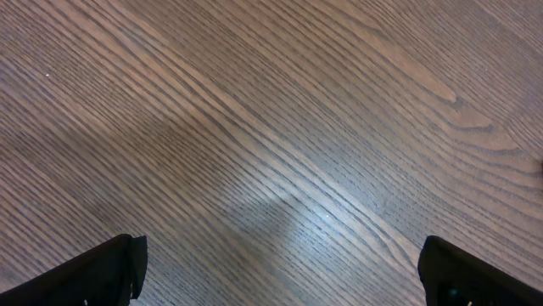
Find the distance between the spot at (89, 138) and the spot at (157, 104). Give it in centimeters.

4.6

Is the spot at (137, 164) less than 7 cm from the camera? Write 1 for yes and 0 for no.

0

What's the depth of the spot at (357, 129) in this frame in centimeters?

20.4

